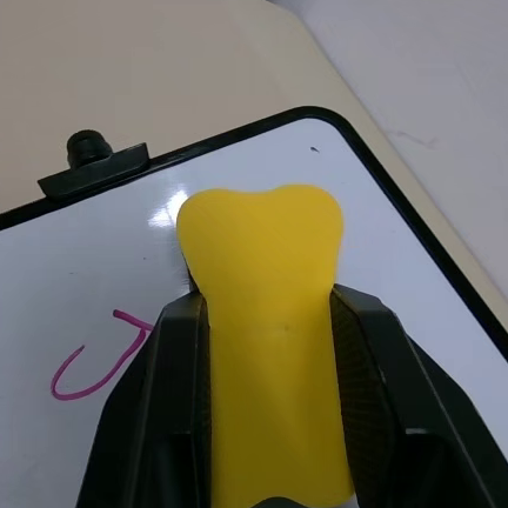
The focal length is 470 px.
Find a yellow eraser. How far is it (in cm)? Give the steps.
Position in the image: (260, 249)
Edges: (257, 193), (272, 496)
Span in the image = √((272 - 257)² + (496 - 193)²) = 303 px
Actual span ≈ 6.1 cm
Depth = focal length × actual span / span in the image = 470 × 6.1 / 303 = 9.5 cm
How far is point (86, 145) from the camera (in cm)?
13.0
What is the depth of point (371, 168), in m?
0.127
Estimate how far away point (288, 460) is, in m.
0.084
